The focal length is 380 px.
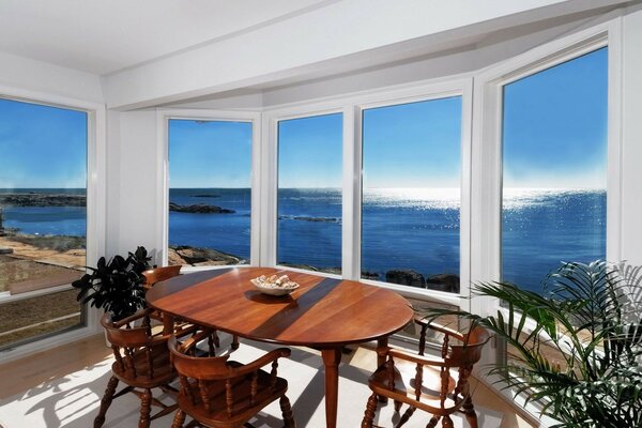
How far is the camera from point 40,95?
3.50 meters

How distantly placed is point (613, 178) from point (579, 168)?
327 mm

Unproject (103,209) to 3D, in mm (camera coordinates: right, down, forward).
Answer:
(-2307, -51, 3973)

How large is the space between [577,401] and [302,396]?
6.36 feet

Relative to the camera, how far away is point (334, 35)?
8.09 ft

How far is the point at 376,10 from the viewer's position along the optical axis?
2.30m

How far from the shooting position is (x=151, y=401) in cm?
212

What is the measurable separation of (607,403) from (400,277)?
2.19m

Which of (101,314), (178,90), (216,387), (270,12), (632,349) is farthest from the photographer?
(101,314)

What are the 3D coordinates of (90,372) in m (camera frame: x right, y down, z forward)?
(-1.89, 1.30, 3.08)

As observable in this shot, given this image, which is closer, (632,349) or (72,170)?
(632,349)

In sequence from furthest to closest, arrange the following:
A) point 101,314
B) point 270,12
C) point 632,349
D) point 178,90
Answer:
1. point 101,314
2. point 178,90
3. point 270,12
4. point 632,349

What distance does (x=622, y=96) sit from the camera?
1870 millimetres

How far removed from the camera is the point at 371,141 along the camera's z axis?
11.9ft

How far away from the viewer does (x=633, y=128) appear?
1820mm

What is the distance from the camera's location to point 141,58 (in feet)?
11.3

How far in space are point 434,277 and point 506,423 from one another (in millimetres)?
1218

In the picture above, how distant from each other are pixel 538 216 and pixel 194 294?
244 centimetres

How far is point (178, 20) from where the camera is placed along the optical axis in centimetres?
270

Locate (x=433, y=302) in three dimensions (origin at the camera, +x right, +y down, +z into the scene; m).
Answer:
(0.99, 0.77, 3.29)

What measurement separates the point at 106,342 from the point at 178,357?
2539mm

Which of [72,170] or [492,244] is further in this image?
[72,170]

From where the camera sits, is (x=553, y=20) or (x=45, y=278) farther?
(x=45, y=278)
